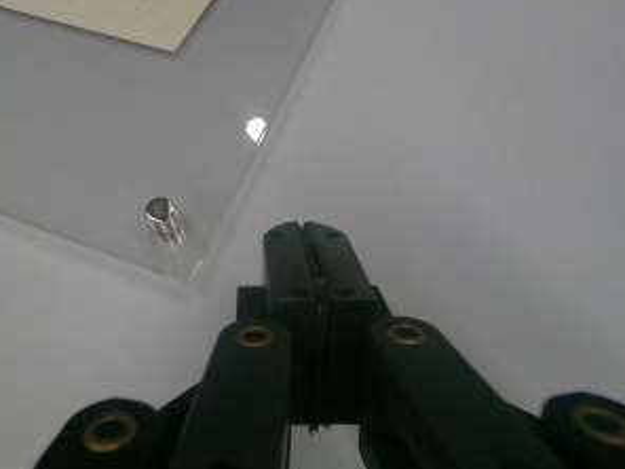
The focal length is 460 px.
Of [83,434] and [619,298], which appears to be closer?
[83,434]

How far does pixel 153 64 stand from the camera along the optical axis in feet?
0.65

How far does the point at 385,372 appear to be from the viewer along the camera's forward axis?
0.07 metres

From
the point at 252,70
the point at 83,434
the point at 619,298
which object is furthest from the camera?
the point at 252,70

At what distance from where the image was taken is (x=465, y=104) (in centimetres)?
19.8

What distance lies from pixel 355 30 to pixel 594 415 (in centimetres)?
19.2

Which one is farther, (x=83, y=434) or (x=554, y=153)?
(x=554, y=153)

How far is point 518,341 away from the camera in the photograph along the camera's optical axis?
0.497ft

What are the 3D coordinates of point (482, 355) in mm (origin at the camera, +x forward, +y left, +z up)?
(148, -52, -37)

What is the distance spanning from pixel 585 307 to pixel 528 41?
125 millimetres

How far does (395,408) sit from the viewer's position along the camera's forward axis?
0.07 m

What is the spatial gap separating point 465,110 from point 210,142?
0.346 ft

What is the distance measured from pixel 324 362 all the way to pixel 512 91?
16.6cm

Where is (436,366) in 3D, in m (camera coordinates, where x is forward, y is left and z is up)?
(0.067, -0.017, -0.019)

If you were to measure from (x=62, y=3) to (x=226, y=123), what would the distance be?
11.1cm

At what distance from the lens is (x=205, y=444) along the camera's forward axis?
0.05 m

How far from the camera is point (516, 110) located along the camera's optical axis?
19.7 cm

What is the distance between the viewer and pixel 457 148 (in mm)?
187

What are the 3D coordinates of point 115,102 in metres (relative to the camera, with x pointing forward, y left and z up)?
(0.187, 0.084, 0.057)

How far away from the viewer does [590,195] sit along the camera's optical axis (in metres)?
0.18

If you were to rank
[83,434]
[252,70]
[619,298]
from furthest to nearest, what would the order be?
[252,70], [619,298], [83,434]

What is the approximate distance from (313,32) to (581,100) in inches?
4.61

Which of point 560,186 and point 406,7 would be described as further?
point 406,7
